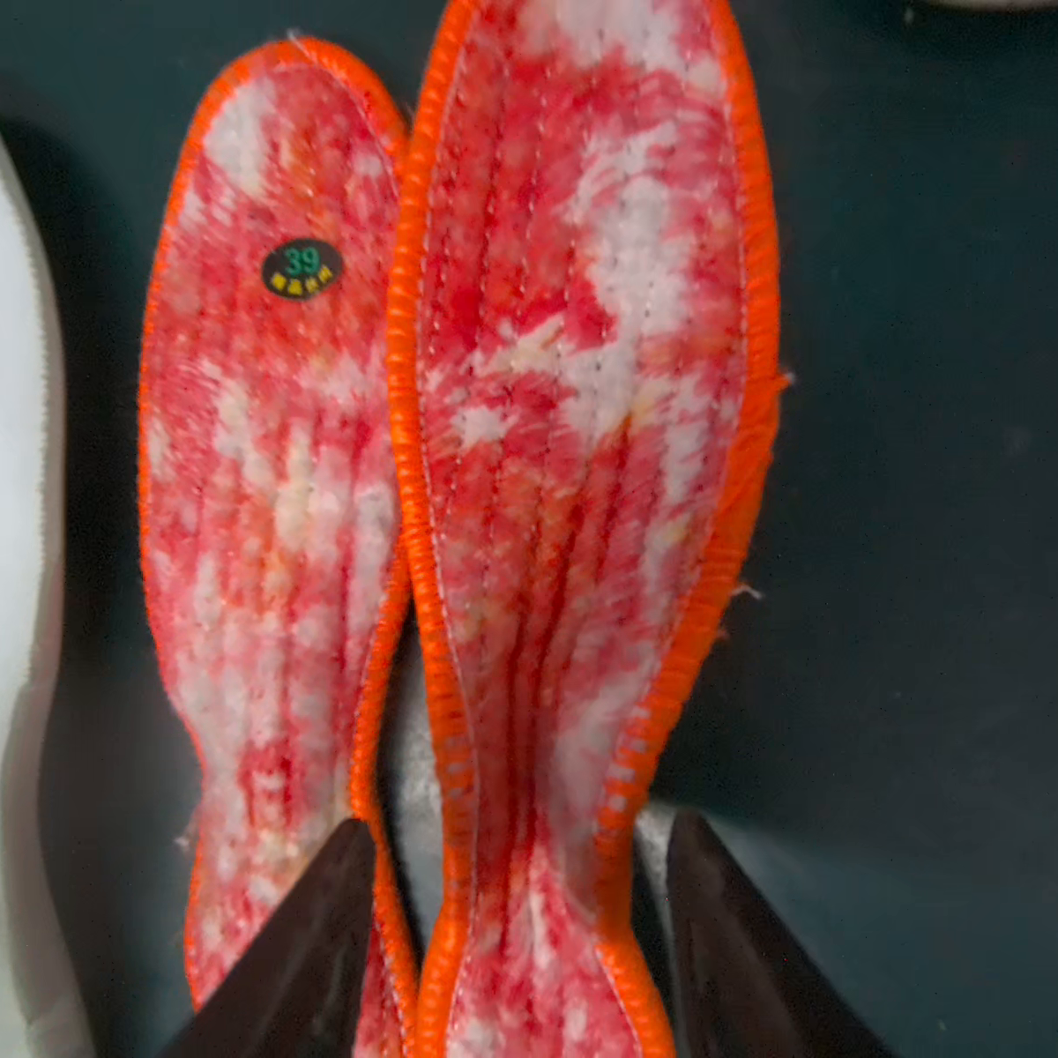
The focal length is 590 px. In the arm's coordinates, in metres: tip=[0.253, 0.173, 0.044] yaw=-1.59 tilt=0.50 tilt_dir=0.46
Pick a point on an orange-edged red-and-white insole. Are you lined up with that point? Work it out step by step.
Orange-edged red-and-white insole: pixel (583, 258)
Where the gripper would land: (517, 827)
Error right in the image ≈ 0.010 m
Error up in the image ≈ 0.093 m
Image right, in the arm's axes = (cos(yaw), sin(yaw)) = (cos(-1.59), sin(-1.59)) = (-0.019, -1.000)
Image up, in the arm's axes = (-sin(yaw), cos(yaw)) = (1.000, -0.019)
Move = error right × image right + error up × image up = 0.010 × (-0.019, -1.000) + 0.093 × (1.000, -0.019) = (0.093, -0.012) m
Target = tip + move = (0.253, 0.173) + (0.093, -0.012) = (0.346, 0.161) m
Length of the move = √(0.093² + (-0.012)²) = 0.094 m
Lined up (within 0.02 m)? 0.094 ≥ 0.02, so no
